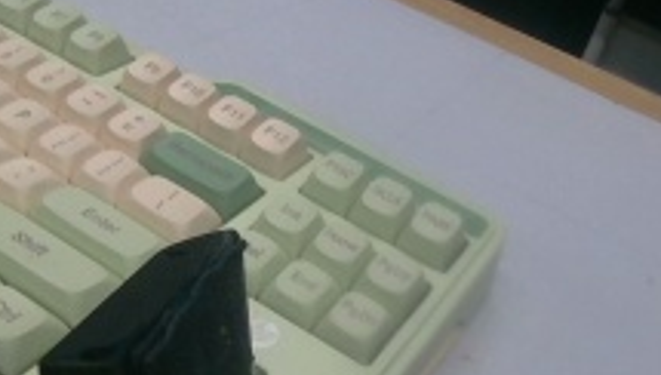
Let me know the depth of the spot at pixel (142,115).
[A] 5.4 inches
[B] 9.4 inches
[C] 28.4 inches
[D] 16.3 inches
[B] 9.4 inches

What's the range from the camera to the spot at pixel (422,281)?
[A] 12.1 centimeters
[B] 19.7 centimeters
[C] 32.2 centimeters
[B] 19.7 centimeters

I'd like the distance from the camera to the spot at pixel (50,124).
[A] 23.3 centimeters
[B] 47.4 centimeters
[A] 23.3 centimeters

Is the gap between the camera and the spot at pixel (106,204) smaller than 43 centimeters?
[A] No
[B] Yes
[B] Yes

